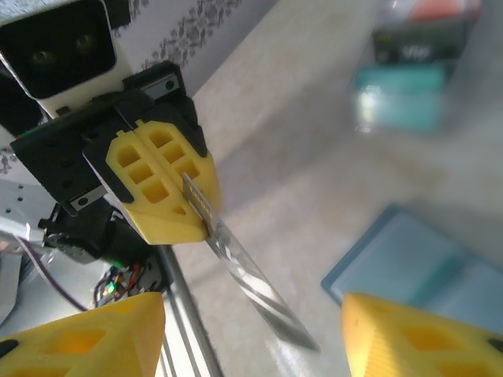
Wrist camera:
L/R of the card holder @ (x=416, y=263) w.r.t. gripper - right
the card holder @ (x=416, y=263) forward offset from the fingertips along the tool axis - 12.7 cm
